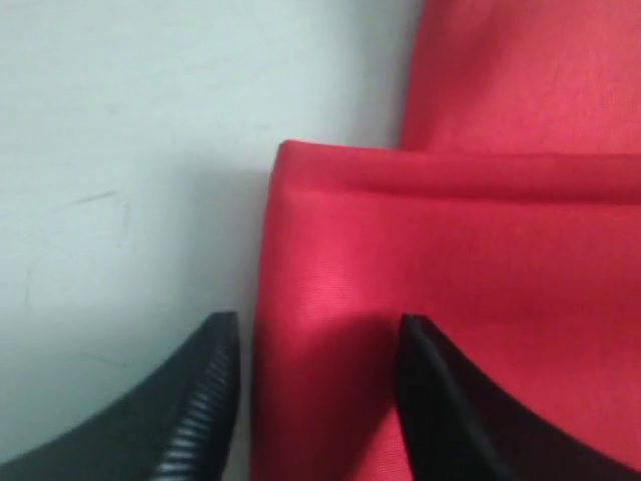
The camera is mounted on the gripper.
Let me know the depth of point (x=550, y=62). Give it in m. around 0.138 metres
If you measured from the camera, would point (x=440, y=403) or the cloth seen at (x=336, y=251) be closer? point (x=440, y=403)
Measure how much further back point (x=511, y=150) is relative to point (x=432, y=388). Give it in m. around 0.035 metres
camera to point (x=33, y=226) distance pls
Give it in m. around 0.124 metres
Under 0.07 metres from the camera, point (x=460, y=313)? no
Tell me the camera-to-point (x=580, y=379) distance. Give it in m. around 0.133 metres
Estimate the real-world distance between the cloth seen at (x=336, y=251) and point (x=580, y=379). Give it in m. around 0.074 metres
